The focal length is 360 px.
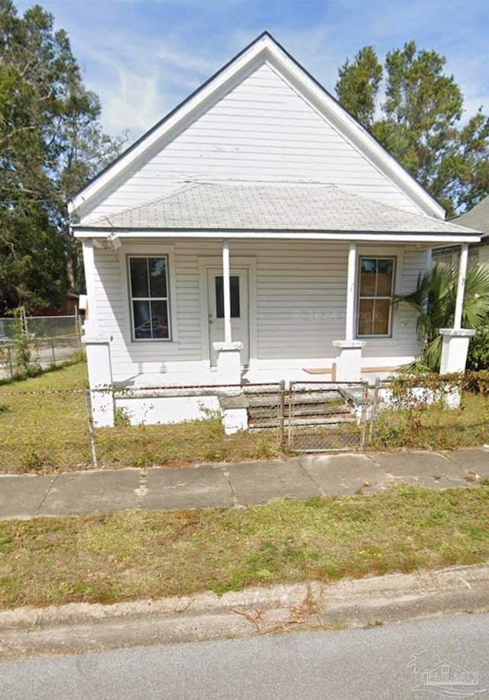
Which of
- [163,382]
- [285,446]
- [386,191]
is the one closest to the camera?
[285,446]

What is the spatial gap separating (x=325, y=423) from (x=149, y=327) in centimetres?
424

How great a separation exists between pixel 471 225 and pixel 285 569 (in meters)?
14.9

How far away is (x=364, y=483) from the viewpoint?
418 centimetres

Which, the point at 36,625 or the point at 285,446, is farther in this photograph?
the point at 285,446

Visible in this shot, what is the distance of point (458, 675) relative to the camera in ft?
6.83

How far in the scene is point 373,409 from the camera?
5.14 meters

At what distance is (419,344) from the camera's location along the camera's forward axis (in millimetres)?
8711

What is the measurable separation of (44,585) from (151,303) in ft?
19.2

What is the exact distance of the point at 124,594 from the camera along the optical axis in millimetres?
2562

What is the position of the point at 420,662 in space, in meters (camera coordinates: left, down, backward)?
(-1.04, 1.84, -2.14)

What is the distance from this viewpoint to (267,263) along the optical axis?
805cm

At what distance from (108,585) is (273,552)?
1.26 meters

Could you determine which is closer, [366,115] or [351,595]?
[351,595]

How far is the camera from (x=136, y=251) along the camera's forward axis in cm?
747

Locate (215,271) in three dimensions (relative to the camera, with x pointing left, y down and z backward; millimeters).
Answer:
(622, -1709, -7906)

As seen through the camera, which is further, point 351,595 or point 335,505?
point 335,505

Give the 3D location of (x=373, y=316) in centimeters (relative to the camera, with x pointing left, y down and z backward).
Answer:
(-304, -79, -860)

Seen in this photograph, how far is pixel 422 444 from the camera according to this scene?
5207mm

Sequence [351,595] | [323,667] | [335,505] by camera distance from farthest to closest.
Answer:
[335,505], [351,595], [323,667]

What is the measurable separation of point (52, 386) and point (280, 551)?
8.43 m

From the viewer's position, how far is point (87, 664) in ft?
7.03

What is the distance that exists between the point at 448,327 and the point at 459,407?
2.97 meters
